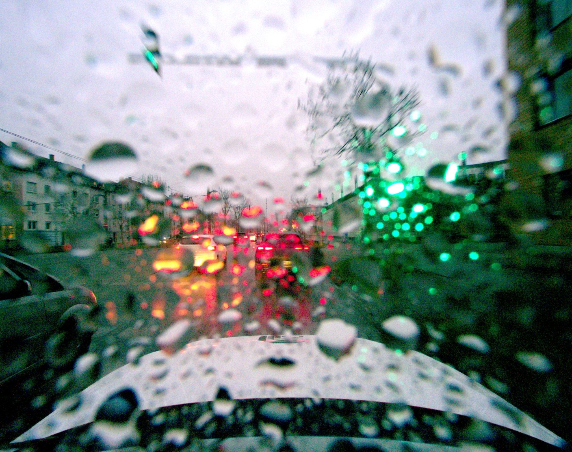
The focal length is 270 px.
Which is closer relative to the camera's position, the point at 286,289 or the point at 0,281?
the point at 0,281

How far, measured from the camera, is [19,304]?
240cm

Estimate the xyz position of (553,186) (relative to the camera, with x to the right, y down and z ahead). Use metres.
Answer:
(9.71, -1.39, 10.33)

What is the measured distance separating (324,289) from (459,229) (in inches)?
1089

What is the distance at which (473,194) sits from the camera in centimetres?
2981

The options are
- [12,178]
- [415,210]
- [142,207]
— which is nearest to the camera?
[415,210]

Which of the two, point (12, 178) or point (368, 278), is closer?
point (368, 278)

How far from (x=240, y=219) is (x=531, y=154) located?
46.4 meters

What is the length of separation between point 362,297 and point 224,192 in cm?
3702

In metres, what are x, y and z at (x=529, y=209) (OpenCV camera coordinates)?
(9.37, -0.61, 10.89)

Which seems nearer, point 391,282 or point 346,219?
point 391,282

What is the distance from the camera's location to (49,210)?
4642cm

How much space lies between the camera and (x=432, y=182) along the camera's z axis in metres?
30.4

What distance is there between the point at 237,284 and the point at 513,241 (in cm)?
1148

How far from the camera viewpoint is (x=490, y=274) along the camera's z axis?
7713 mm

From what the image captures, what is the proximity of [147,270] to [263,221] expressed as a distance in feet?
15.3

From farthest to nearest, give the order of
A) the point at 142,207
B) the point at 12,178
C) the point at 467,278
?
the point at 142,207, the point at 12,178, the point at 467,278

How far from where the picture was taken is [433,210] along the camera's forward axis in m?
29.7

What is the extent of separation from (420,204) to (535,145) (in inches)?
777

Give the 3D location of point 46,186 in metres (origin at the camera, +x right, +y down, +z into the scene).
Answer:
(-41.39, -6.75, 46.16)

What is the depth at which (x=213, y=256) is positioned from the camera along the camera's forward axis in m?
10.4

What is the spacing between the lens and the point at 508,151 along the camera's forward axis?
38.2 feet

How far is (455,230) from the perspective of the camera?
2964 cm
